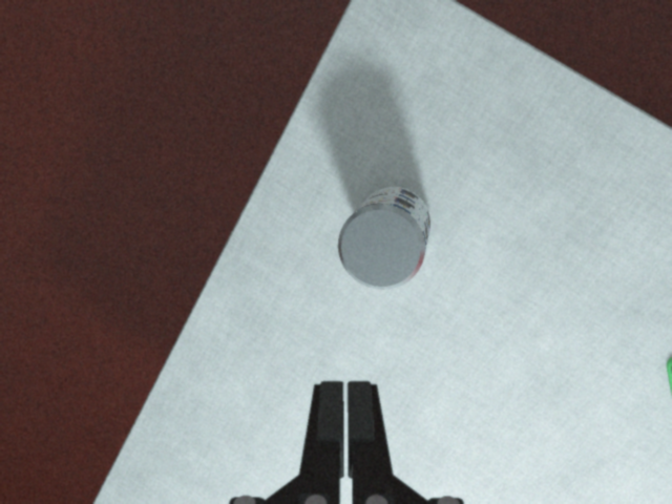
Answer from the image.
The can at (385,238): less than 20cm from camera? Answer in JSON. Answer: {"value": false}
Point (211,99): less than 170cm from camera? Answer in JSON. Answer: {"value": true}
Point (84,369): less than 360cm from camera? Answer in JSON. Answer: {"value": true}
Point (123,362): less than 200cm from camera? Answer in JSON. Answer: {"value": true}
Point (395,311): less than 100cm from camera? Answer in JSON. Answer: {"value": true}
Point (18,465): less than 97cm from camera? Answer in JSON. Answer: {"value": false}
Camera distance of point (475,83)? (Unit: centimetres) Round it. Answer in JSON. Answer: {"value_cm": 50}
